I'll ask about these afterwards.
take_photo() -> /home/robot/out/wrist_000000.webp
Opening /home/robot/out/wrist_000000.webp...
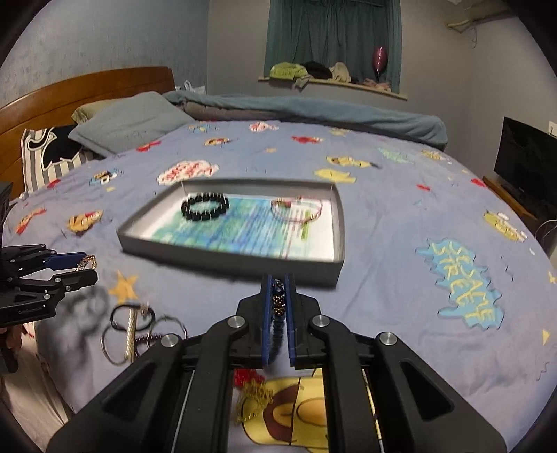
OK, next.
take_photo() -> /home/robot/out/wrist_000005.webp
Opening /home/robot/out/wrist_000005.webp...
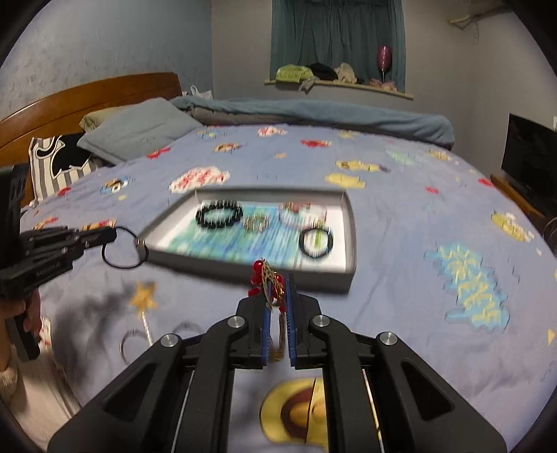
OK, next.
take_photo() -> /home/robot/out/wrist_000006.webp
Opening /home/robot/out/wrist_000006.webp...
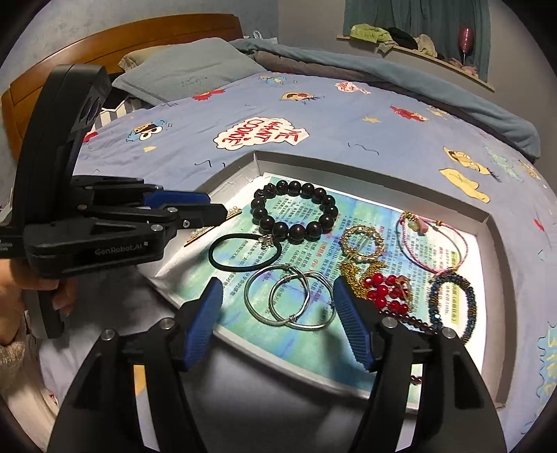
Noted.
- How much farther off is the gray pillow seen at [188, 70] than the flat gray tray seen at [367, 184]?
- About 444 mm
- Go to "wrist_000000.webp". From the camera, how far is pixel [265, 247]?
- About 263 mm
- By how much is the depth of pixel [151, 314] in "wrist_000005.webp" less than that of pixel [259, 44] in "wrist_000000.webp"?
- 1483 mm
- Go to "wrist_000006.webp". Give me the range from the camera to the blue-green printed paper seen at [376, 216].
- About 197 mm
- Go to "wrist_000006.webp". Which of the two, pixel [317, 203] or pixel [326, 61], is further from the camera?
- Pixel [326, 61]
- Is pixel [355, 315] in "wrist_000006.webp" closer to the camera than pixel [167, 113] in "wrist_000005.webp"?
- Yes
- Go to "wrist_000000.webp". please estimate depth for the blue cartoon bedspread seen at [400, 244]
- About 261 mm
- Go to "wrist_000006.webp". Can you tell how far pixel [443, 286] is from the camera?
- About 134 mm
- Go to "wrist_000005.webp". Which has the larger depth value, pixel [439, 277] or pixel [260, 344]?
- Pixel [439, 277]
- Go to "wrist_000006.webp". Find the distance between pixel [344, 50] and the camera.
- About 1465 mm
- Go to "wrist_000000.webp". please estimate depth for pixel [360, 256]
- About 243 mm
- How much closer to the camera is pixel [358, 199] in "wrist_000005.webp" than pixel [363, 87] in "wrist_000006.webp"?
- 317 mm
